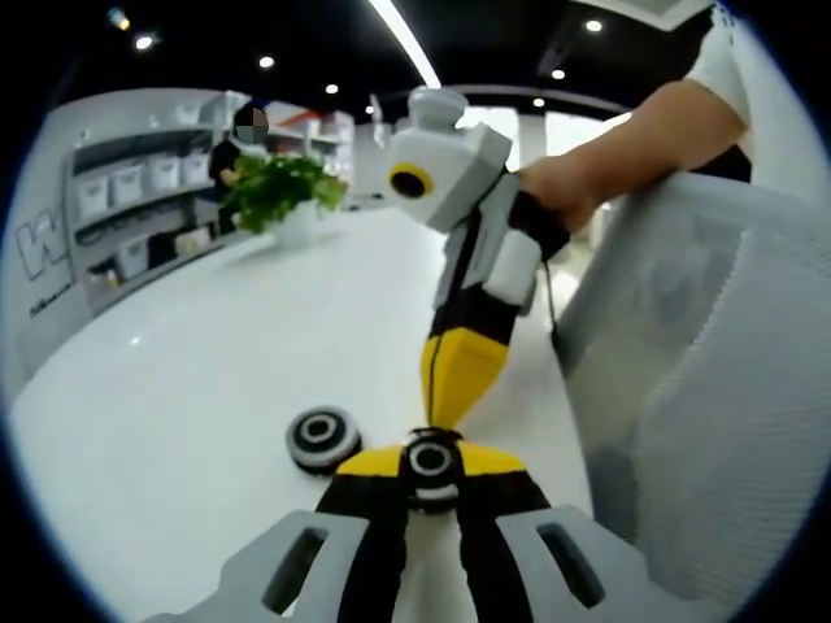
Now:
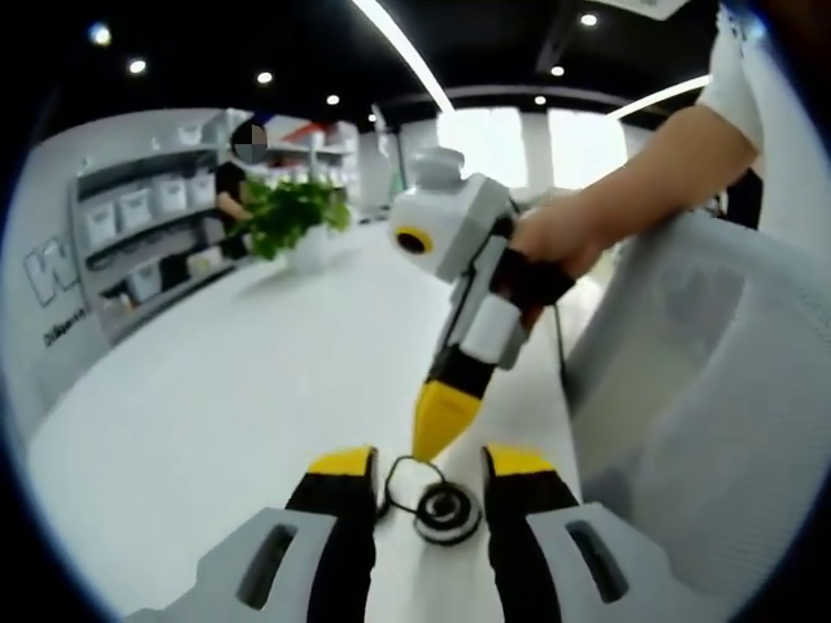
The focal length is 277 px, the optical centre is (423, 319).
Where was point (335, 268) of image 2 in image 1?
[322, 245]
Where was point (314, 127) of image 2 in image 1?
[311, 115]
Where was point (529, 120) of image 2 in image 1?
[526, 121]
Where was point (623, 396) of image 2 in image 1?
[618, 357]
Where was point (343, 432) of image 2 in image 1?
[317, 383]
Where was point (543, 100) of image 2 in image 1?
[542, 103]
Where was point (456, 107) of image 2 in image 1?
hidden
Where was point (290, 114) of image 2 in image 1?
[288, 101]
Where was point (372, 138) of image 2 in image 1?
[367, 128]
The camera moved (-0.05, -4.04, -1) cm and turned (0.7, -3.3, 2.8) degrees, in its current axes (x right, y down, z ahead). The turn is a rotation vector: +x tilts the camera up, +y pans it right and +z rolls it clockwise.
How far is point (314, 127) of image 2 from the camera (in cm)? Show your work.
In image 1: (311, 115)
Lens distortion: too large to triangulate
Depth: about 296.4 cm
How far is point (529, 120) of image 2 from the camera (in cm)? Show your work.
In image 1: (526, 121)
Lens distortion: too large to triangulate
Depth: about 374.5 cm
